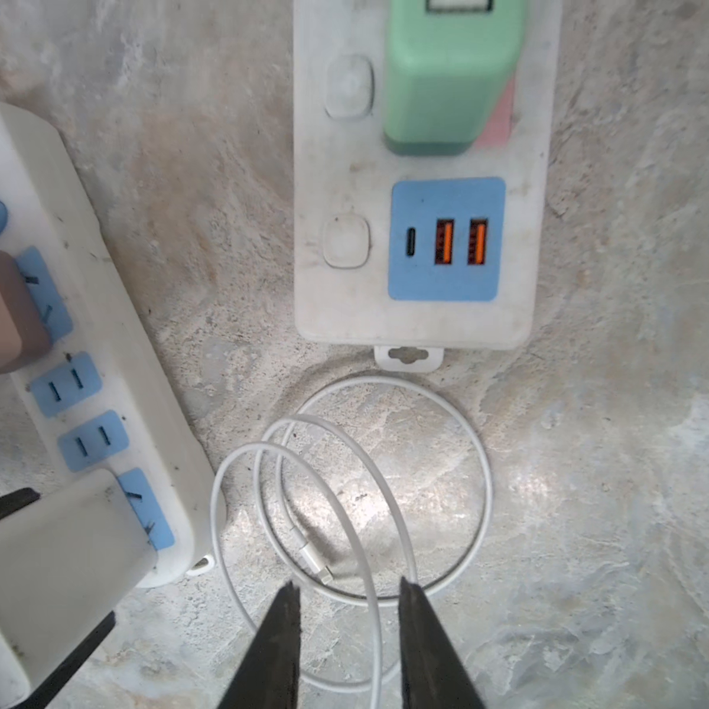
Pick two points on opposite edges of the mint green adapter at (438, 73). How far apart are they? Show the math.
Physical size: about 2.5 cm
Opposite edges: (385, 72), (512, 76)
Size in pixels = sqrt((512 - 385)^2 + (76 - 72)^2) = 127 px
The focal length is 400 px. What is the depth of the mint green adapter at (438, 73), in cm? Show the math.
Depth = focal length * physical size / size in pixels = 400 * 2.5 / 127 = 7.9 cm
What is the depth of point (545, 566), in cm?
16.9
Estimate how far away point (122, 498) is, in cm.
16.6
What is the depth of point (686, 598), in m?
0.16
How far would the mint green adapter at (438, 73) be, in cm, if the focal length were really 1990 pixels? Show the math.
Depth = focal length * physical size / size in pixels = 1990 * 2.5 / 127 = 39.2 cm
